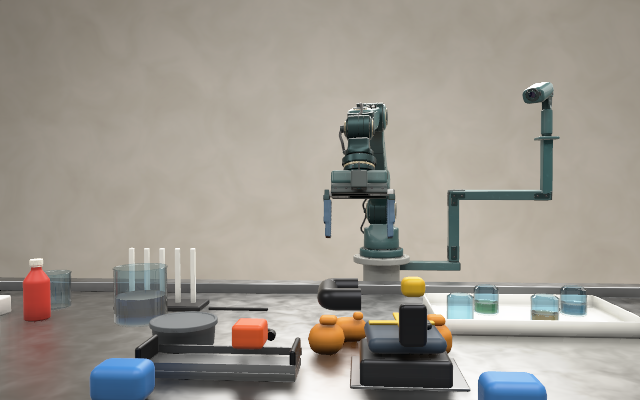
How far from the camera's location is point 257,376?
0.809 m

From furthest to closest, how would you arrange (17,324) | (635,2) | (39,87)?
(39,87) → (635,2) → (17,324)

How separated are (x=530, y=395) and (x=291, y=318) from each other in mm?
642

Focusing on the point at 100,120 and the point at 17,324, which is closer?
the point at 17,324

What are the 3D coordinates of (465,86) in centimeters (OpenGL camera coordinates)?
(103.5, 80.7, -366.5)

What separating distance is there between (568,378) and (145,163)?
3525 millimetres

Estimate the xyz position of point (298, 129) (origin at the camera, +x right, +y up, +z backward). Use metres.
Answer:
(-0.157, 0.515, -3.763)

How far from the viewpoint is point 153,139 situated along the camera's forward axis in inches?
151.44

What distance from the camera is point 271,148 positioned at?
148.87 inches

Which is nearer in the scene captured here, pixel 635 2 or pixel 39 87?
pixel 635 2

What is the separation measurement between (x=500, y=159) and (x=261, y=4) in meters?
2.056

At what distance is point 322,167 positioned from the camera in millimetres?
3757

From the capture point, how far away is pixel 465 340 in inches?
40.30

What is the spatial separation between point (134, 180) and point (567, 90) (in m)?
3.199

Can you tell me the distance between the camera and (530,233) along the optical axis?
3.657m

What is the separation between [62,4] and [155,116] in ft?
3.626

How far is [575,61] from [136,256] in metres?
3.473

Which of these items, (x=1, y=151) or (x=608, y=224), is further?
(x=1, y=151)

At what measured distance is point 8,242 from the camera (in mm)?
3953

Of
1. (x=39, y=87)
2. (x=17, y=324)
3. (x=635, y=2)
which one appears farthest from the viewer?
(x=39, y=87)

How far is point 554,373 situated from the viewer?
0.842 metres

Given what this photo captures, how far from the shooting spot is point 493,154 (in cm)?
366.3

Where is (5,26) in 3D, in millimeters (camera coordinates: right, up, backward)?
(-2387, 1317, -3911)
